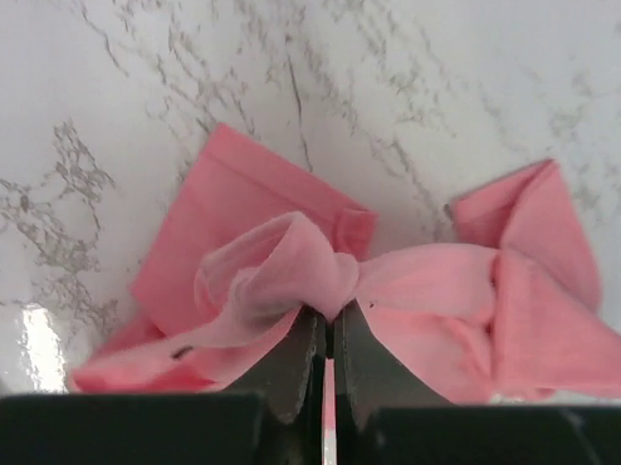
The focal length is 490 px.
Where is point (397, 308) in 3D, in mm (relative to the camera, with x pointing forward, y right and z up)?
(356, 64, -56)

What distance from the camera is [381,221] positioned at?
0.378 metres

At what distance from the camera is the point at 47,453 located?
0.106ft

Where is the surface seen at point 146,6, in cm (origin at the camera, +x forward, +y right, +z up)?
(32.7, -10.6, 14.7)

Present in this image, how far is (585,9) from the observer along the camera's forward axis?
1.453ft

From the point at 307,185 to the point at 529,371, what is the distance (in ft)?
0.732

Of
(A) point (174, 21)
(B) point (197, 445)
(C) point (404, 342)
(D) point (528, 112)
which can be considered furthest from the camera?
(D) point (528, 112)

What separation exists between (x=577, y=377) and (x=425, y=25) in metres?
0.302

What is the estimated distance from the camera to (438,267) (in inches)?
14.07

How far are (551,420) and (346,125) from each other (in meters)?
0.350

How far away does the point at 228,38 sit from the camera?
1.126ft

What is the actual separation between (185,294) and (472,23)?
314 mm

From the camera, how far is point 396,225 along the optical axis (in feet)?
1.253

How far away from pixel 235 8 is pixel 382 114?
0.129 metres

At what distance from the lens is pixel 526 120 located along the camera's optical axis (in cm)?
42.1

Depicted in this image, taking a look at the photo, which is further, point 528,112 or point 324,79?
point 528,112

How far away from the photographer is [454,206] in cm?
39.8

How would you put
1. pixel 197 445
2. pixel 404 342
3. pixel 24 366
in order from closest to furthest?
1. pixel 197 445
2. pixel 24 366
3. pixel 404 342

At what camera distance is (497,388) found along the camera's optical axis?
1.233 ft

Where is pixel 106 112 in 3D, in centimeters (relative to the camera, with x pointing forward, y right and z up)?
(31.9, -12.9, 7.6)

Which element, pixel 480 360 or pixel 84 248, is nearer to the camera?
pixel 84 248

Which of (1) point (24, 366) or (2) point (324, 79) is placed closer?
(1) point (24, 366)

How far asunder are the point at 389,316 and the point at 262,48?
21.1 centimetres
